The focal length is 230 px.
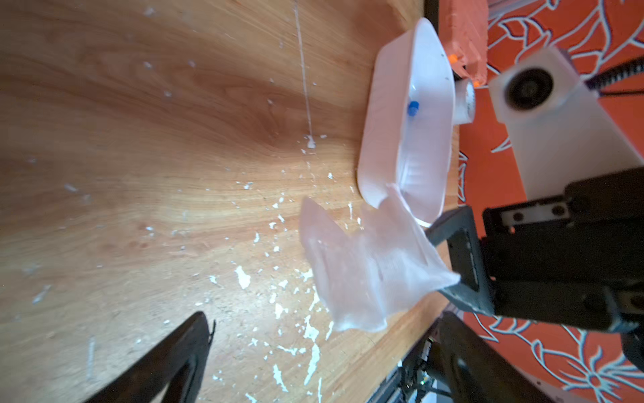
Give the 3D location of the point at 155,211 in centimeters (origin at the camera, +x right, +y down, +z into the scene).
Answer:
(-11.3, 1.0, 14.9)

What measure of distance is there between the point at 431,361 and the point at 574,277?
0.446 meters

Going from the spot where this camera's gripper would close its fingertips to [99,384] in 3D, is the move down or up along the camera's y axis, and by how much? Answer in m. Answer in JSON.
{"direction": "down", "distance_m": 0.054}

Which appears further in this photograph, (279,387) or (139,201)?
(279,387)

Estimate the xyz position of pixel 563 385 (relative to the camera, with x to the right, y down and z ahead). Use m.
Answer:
(0.599, 0.450, 0.568)

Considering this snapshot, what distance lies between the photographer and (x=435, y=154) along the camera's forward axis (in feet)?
1.231

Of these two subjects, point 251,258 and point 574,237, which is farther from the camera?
point 251,258

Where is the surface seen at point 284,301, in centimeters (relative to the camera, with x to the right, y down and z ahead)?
(-4.1, 9.9, 22.5)

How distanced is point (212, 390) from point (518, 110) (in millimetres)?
287

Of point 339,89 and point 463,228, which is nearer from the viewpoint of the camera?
point 463,228

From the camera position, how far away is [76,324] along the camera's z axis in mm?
126

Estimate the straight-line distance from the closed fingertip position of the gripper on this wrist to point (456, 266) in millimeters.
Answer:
111

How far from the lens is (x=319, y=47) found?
0.812 feet

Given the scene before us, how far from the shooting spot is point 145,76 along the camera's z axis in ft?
0.470

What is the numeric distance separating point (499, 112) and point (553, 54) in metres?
0.034

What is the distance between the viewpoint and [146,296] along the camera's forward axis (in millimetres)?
148

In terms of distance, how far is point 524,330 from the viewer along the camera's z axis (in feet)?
2.015

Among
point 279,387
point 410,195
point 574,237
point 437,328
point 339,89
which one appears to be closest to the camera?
point 574,237

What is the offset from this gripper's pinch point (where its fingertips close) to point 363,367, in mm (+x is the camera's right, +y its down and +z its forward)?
(55, 184, 232)

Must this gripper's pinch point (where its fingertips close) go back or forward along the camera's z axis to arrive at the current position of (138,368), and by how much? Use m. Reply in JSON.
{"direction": "back", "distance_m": 0.028}

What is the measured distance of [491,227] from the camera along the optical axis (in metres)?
0.158

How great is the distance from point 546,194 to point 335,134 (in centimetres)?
19.3

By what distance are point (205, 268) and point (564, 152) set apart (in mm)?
247

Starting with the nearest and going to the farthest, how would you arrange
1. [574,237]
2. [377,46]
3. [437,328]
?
[574,237] < [377,46] < [437,328]

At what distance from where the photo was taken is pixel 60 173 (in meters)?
0.120

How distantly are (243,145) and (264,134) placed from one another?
0.024 metres

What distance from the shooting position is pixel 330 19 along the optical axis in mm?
258
